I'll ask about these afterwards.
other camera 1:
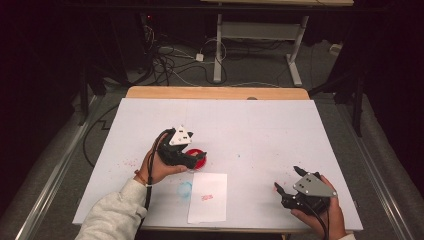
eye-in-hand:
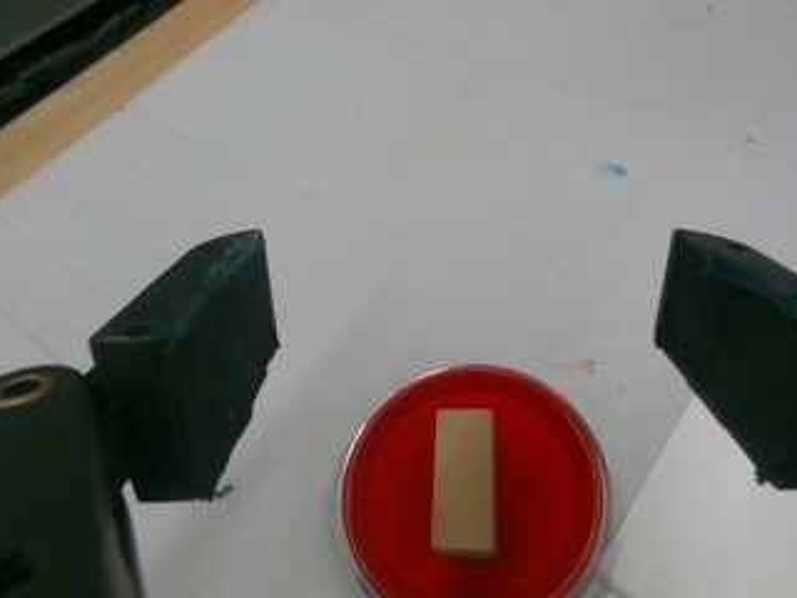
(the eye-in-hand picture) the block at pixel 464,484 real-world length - 4 centimeters
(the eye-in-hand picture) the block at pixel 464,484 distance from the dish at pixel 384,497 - 4 centimeters
